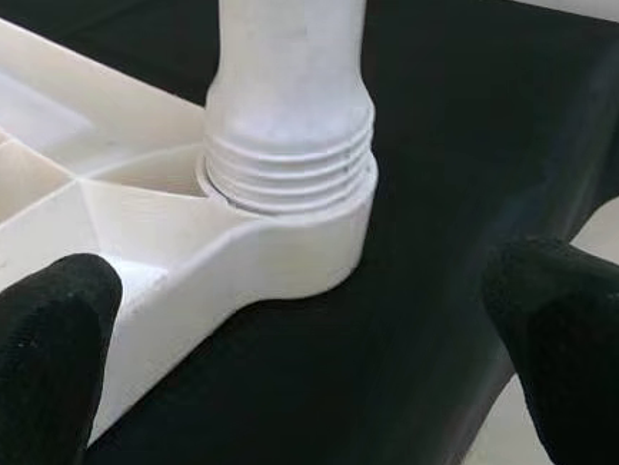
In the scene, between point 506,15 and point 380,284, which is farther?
point 506,15

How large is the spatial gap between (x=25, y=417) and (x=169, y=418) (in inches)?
3.85

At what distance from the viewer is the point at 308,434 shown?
0.159 meters

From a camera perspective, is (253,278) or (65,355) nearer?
(65,355)

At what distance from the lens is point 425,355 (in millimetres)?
183

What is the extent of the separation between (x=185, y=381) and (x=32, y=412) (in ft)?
0.340

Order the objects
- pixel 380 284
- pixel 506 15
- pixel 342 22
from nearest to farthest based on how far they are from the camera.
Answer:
pixel 342 22 < pixel 380 284 < pixel 506 15

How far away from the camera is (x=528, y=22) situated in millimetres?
384

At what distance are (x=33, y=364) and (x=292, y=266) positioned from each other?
0.116m

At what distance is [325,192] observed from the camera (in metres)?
0.168

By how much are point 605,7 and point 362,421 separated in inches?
13.26

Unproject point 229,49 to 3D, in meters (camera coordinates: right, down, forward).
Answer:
(-0.022, -0.050, 0.154)

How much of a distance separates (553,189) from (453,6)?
19.7cm

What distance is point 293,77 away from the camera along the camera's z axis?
151 millimetres

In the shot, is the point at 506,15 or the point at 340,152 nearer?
the point at 340,152

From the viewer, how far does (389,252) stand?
21.5cm

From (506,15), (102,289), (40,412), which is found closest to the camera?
(40,412)

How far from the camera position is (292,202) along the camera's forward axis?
167 mm

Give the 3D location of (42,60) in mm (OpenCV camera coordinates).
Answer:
(-133, -85, 274)

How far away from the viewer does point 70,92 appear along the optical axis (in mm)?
270

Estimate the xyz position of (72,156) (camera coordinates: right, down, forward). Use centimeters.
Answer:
(-10.6, -3.3, 24.9)

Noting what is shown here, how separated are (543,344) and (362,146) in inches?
3.85

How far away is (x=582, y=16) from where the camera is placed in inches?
15.27
